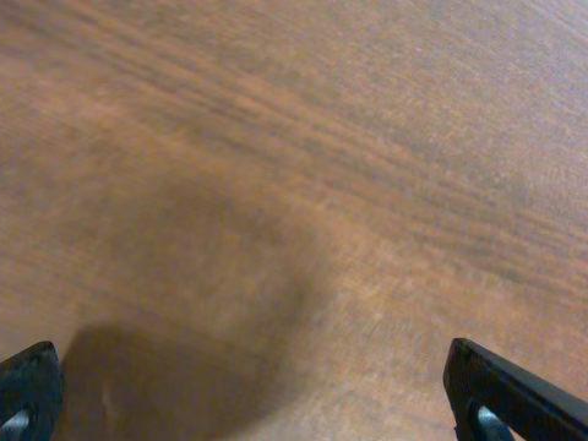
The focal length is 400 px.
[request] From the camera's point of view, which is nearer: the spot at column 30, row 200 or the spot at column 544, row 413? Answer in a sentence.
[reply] Comparing how far the spot at column 30, row 200 and the spot at column 544, row 413 are from the camera, the nearer is the spot at column 544, row 413.
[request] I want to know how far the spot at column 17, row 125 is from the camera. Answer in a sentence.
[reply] In this image, the depth of the spot at column 17, row 125 is roughly 11.0 cm.
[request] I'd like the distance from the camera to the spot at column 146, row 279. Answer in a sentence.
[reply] The spot at column 146, row 279 lies at roughly 11.1 cm from the camera.
